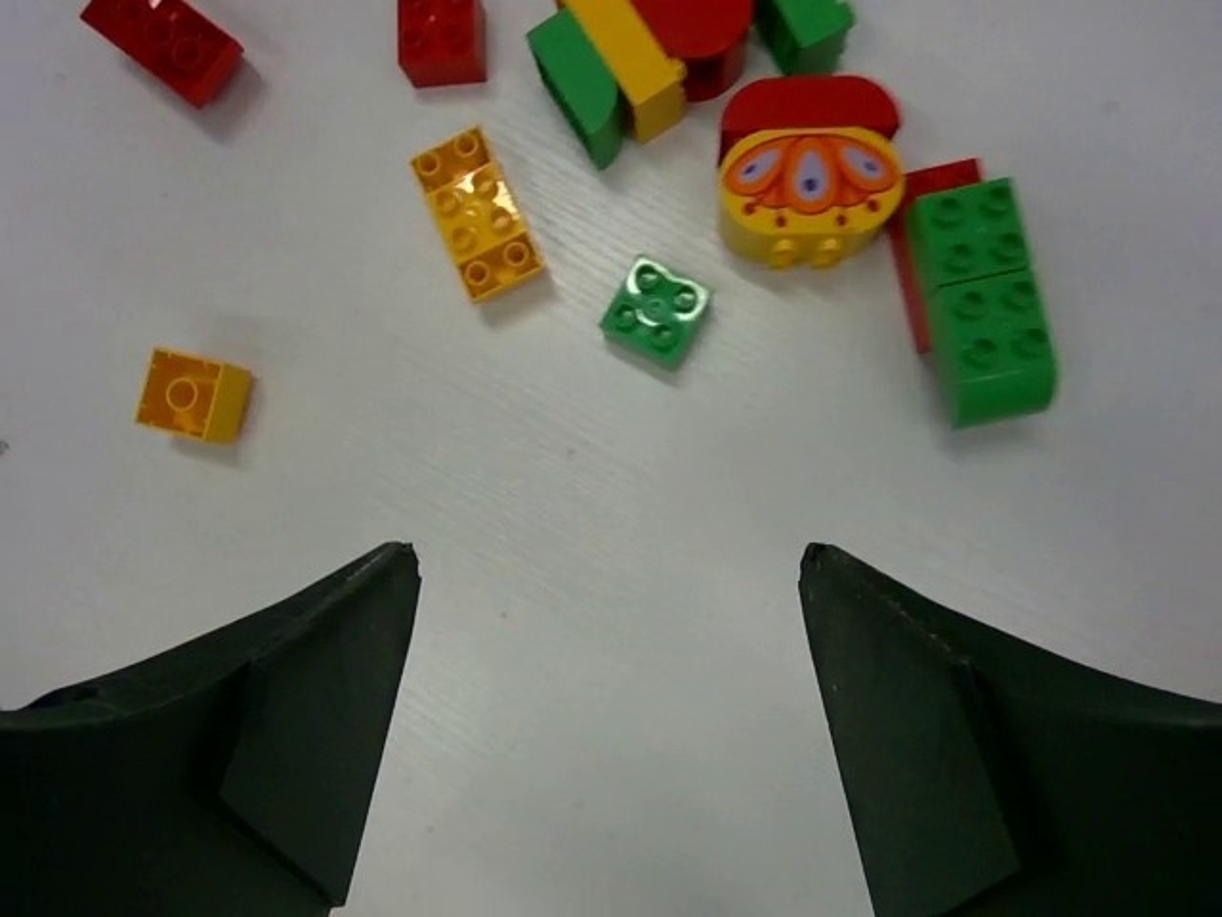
the square four-studded green brick near (659, 306) grip opening ... 3cm
the green double brick near (995, 358) max extent ... 8cm
the long green brick near (579, 81) camera range ... 27cm
